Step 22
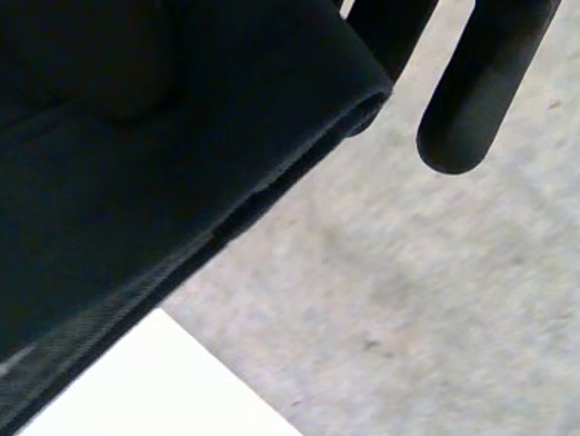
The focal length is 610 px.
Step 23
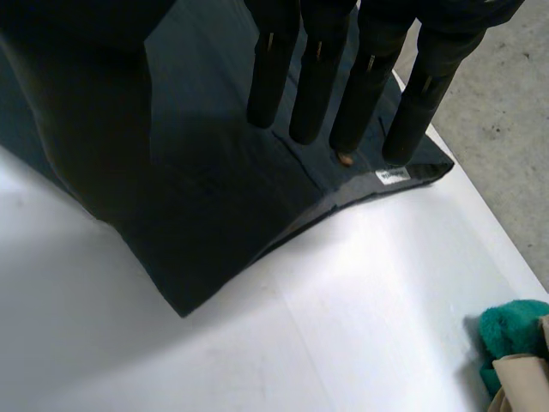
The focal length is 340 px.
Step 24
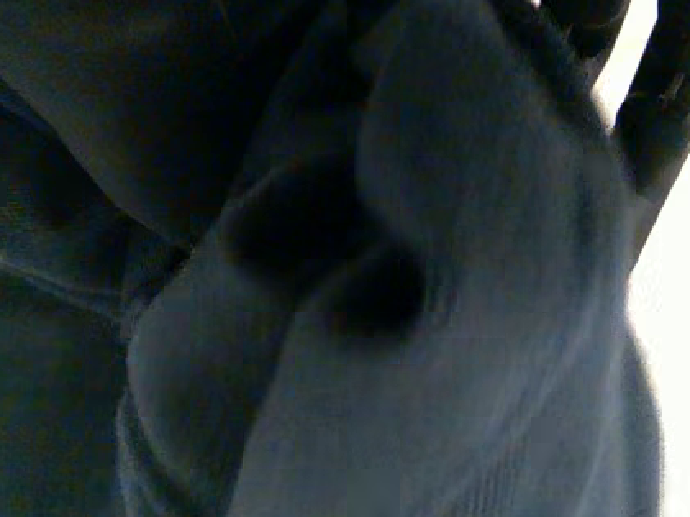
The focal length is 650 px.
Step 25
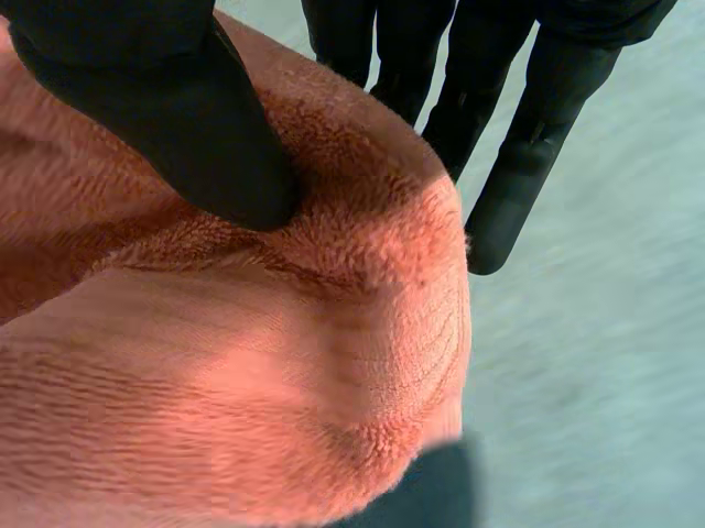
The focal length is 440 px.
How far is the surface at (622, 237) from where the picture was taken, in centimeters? 52.3cm, roughly.
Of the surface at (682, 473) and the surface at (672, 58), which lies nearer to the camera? The surface at (672, 58) is closest.
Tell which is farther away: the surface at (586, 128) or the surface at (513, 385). My answer is the surface at (513, 385).
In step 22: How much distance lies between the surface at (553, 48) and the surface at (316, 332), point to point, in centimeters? roughly 31.8cm
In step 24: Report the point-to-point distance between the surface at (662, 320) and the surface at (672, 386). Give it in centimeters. My estimate is 5.1cm.
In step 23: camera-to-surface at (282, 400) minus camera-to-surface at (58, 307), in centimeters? Around 3.4cm, I think.
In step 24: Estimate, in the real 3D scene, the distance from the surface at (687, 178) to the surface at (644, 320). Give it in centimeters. That's roughly 12.4cm.
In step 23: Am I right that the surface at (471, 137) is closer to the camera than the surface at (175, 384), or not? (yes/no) No
